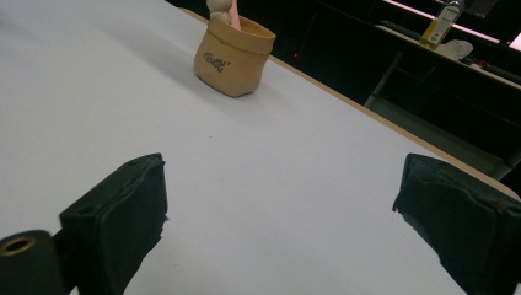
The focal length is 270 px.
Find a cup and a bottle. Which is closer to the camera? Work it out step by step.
Cup: pixel (235, 62), depth ~ 29.6 cm
Bottle: pixel (440, 23), depth ~ 106.1 cm
Comparison: 29.6 < 106.1
Answer: cup
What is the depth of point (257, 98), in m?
0.343
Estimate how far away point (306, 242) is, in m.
0.182
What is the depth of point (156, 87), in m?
0.282
